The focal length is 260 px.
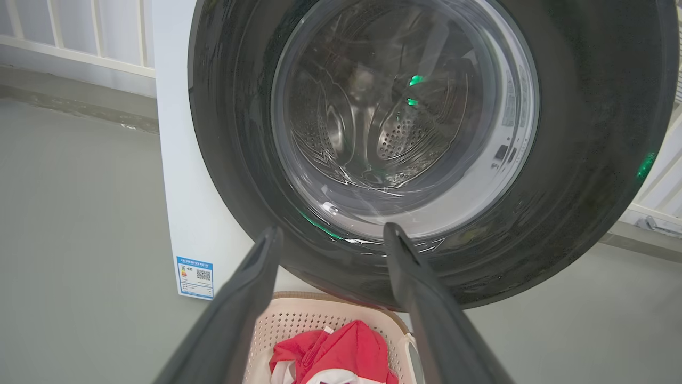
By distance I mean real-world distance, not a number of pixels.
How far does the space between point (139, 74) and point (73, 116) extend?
0.994 ft

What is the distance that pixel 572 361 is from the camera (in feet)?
1.997

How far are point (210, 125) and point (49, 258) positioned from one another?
20.97 inches

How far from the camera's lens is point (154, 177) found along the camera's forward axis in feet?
2.634

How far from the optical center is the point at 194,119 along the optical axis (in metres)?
0.305

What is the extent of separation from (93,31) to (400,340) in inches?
54.98

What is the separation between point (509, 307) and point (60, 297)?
103.1cm

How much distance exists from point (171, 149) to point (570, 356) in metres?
0.975

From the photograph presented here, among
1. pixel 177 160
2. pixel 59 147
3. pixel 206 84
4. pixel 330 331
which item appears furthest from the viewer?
pixel 59 147

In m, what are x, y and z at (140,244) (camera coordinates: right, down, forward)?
(-0.467, 0.133, 0.599)

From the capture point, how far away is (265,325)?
1.444 feet

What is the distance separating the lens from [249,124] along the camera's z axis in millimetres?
321

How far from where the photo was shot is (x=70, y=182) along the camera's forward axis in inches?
27.18

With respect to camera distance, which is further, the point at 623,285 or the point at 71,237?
the point at 623,285

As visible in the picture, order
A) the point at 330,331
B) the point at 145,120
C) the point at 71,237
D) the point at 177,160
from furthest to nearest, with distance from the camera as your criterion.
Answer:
the point at 145,120 > the point at 71,237 > the point at 330,331 > the point at 177,160

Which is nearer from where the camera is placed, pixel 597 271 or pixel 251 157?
pixel 251 157

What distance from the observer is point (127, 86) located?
40.48 inches

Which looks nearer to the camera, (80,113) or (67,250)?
(67,250)

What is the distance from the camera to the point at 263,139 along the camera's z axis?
339mm

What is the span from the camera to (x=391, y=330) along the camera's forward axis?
17.86 inches

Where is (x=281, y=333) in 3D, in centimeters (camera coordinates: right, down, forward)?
(-10.5, 26.1, 46.2)

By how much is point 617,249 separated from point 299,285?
53.64 inches

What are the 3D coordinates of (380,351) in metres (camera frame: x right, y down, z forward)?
(0.065, 0.266, 0.421)
